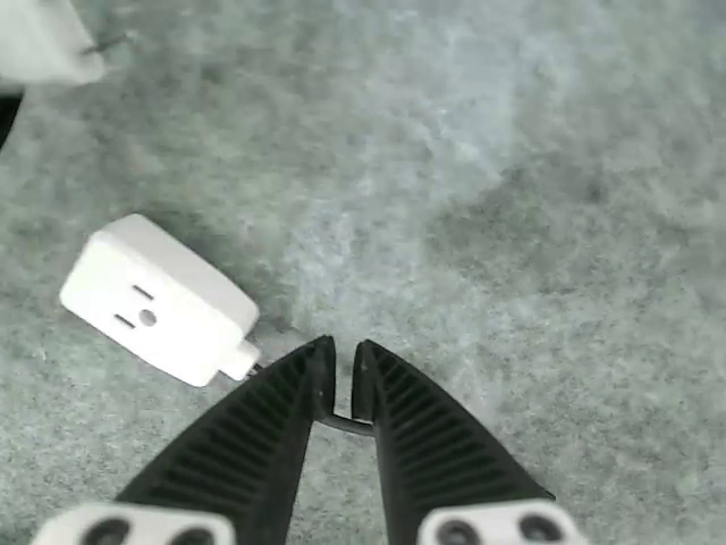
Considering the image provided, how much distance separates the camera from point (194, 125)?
0.14m

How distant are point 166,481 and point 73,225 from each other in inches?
4.16

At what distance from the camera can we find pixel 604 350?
0.17 metres

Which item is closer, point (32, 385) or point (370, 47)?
point (370, 47)

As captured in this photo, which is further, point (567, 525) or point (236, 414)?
point (236, 414)

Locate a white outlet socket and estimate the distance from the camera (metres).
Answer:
(158, 301), 0.142 metres

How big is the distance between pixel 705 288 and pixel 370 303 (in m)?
0.11

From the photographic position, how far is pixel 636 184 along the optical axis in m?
0.15

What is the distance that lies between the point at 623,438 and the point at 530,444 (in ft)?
0.11

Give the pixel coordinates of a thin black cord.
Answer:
(342, 424)

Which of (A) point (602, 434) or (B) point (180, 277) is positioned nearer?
(B) point (180, 277)

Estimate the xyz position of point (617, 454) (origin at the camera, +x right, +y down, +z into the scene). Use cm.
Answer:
(9.1, 6.8, 19.2)

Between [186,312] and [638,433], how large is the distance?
0.16 m

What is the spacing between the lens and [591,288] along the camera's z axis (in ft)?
0.54

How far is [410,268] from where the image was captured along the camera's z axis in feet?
0.53

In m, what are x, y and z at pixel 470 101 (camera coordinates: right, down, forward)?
(0.026, -0.047, 0.141)

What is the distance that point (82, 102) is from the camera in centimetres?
14.2

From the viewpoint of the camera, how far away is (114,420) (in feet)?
0.61

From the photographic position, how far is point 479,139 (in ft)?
0.48
